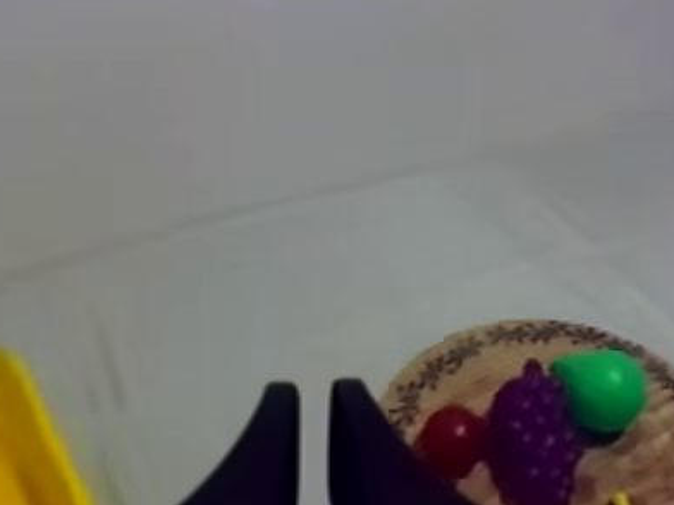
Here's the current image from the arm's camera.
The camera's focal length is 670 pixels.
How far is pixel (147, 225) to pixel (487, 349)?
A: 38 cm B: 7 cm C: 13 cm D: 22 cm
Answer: A
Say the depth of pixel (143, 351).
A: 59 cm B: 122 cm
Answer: A
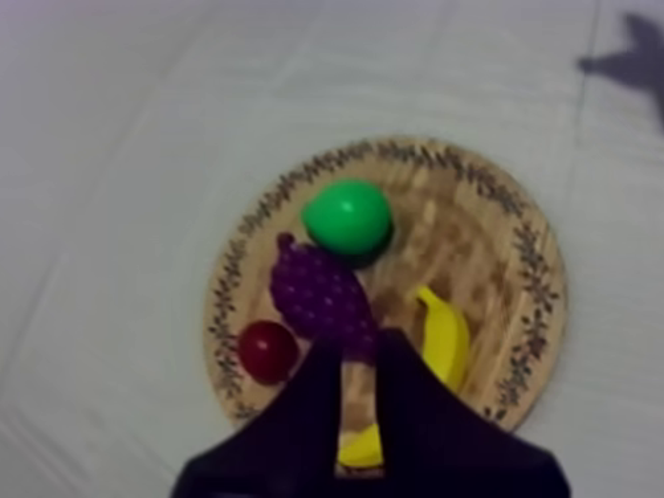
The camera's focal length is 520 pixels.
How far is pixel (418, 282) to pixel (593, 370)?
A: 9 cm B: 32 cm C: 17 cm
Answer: C
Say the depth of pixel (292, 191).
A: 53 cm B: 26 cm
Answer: A
